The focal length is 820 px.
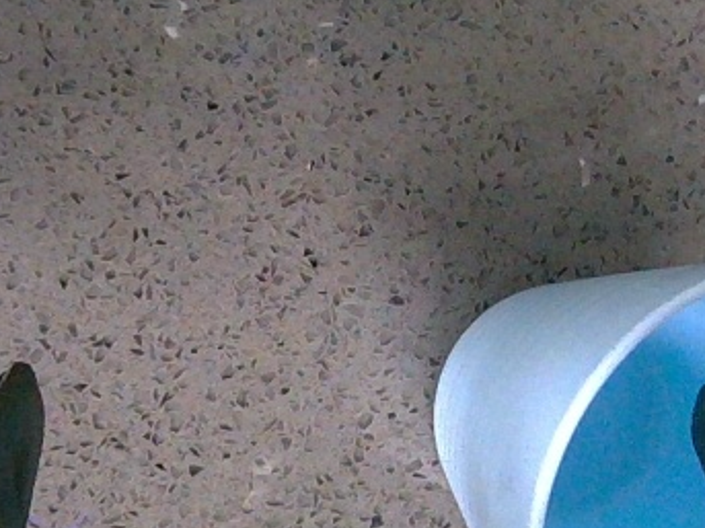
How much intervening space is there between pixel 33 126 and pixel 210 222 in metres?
0.043

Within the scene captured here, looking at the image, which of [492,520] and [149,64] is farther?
[149,64]

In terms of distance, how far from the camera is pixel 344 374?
18.2 centimetres

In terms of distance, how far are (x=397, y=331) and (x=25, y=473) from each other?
0.102 m

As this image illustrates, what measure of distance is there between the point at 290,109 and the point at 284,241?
2.9 centimetres

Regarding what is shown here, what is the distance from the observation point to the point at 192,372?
0.578ft

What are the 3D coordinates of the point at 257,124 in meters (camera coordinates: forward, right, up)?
(0.177, -0.021, 0.031)

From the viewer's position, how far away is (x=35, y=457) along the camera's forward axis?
0.324ft

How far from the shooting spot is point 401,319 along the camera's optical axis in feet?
0.603

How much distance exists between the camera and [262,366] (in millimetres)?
179

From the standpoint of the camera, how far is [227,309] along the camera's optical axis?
0.581 ft

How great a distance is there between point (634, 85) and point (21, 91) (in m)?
0.137

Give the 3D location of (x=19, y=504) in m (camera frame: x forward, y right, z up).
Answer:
(0.092, -0.038, -0.028)

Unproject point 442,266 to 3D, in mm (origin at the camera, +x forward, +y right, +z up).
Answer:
(185, 20, 0)

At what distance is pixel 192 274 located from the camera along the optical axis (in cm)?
17.6

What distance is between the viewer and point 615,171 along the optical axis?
0.629ft

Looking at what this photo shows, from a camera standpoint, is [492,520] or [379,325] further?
[379,325]

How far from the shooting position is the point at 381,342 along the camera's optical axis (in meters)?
0.183

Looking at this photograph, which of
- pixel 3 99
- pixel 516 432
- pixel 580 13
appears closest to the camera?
pixel 516 432

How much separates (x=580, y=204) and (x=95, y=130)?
109 millimetres

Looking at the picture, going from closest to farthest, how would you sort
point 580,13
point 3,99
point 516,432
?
point 516,432 < point 3,99 < point 580,13

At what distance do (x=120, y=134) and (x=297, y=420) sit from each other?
0.073 m

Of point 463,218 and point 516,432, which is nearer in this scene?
point 516,432
